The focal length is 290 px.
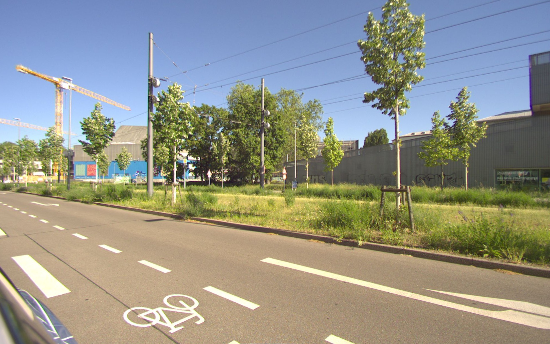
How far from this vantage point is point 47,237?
724cm

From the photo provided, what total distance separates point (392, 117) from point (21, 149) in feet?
134

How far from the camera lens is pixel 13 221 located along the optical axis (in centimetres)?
1026

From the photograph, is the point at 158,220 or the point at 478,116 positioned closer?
the point at 158,220

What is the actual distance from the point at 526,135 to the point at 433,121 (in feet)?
29.2

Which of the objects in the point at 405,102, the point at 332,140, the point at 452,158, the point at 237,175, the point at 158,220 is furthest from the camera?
the point at 237,175

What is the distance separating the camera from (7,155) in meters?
37.2

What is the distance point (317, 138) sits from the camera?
69.9 ft

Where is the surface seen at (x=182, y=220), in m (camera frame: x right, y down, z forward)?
(-3.04, 1.64, 9.79)

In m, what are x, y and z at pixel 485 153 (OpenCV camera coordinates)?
(22.68, -1.78, 30.21)

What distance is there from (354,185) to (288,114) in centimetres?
2044

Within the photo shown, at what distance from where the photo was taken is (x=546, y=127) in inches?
1063

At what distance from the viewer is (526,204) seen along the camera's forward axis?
1208cm

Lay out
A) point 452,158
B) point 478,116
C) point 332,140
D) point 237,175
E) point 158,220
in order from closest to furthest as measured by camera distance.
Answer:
1. point 158,220
2. point 478,116
3. point 452,158
4. point 332,140
5. point 237,175

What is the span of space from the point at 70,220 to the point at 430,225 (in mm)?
11447

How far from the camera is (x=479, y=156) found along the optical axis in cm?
3049

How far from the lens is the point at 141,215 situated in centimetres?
1138

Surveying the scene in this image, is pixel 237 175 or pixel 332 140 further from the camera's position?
pixel 237 175

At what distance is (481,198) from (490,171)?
70.0 feet

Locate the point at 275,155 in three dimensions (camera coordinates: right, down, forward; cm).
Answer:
(82, -248, 4726)

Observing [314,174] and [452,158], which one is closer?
[452,158]

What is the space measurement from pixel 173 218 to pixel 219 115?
155 ft

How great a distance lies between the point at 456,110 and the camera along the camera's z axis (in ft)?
48.7
